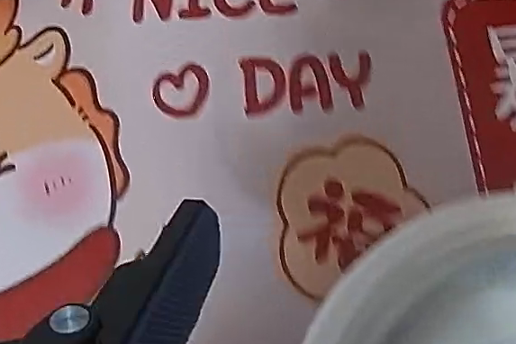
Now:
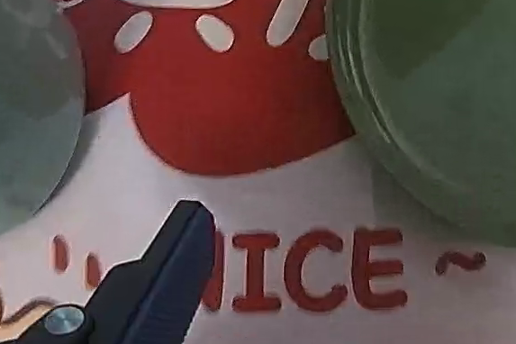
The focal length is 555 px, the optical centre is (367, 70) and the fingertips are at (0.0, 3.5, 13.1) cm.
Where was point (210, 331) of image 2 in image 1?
[162, 32]
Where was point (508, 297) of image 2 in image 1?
[373, 11]
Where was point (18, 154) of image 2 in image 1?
out of view
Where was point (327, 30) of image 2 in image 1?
out of view
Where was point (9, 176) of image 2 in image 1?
out of view
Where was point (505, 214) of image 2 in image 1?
out of view
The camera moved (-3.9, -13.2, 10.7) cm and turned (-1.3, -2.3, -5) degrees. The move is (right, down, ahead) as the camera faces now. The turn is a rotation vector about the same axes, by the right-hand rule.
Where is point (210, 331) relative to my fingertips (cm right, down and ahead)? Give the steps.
In image 1: (162, 32)
Lens distortion: too large to triangulate
Depth ~ 18.1 cm
Right of the camera ~ -5.8 cm
Down from the camera ~ 9.6 cm
Offset = (right, down, depth) - fingertips = (-5.8, 9.6, 18.1) - (0.0, 3.5, 13.1) = (-5.8, 6.1, 5.0) cm
Is that point where the fingertips would close? no
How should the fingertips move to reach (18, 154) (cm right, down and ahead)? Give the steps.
In image 1: out of view, so can't triangulate
Depth ~ 15.1 cm
Right of the camera ~ -11.2 cm
Down from the camera ~ 2.7 cm
Offset = (right, down, depth) - fingertips = (-11.2, 2.7, 15.1) - (0.0, 3.5, 13.1) = (-11.2, -0.8, 2.0) cm
Is that point where the fingertips would close? no
